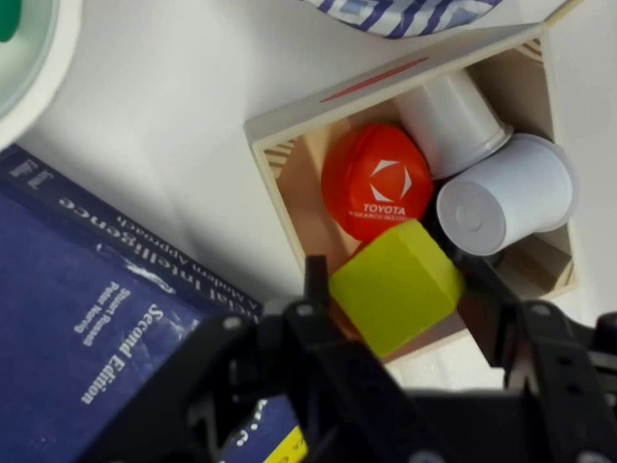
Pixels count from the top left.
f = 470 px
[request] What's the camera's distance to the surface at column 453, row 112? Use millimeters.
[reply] 226 mm
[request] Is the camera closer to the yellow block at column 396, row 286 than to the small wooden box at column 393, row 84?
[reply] Yep
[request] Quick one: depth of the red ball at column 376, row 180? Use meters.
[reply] 0.222 m
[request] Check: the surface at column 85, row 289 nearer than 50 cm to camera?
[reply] Yep
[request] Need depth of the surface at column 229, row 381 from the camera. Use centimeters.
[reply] 10.5 cm
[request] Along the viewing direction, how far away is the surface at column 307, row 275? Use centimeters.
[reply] 14.7 cm
